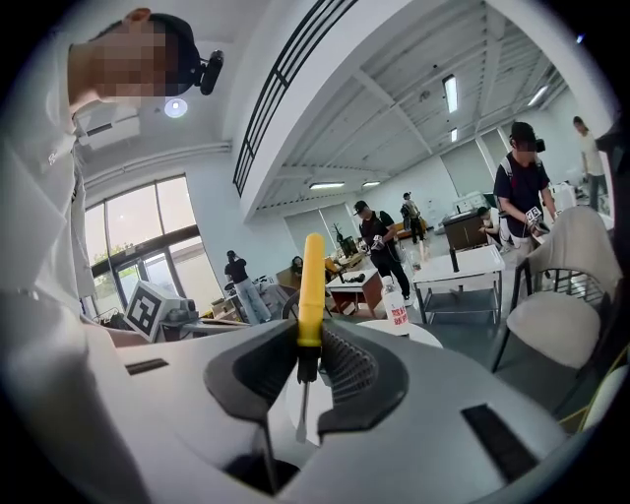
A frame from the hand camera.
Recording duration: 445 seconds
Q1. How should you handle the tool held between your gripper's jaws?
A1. Grip the handle firmly and keep the metal tip away from people

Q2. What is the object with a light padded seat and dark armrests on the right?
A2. A chair

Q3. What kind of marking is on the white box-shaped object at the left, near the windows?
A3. A black-and-white square marker pattern

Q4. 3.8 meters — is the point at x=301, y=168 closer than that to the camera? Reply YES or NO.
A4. YES.

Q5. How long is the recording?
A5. 445 seconds

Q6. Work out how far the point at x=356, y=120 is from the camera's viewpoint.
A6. About 1.97 meters.

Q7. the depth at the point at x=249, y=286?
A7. About 2.84 meters.

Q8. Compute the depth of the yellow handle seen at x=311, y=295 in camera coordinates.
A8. About 0.11 meters.

